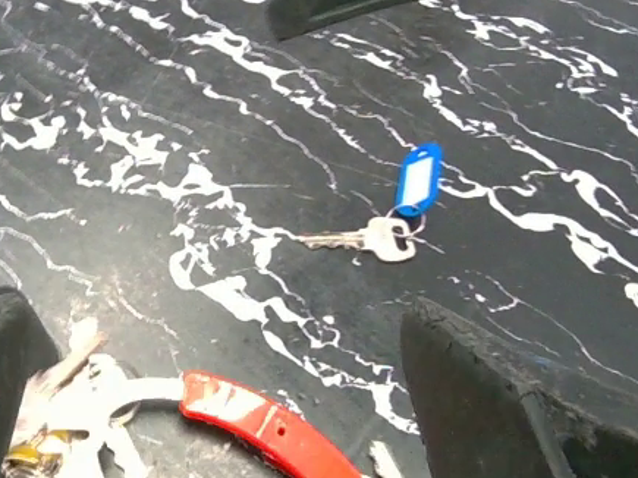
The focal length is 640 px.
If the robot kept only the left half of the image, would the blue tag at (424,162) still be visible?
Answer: No
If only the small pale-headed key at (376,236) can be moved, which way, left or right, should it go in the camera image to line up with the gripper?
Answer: Left
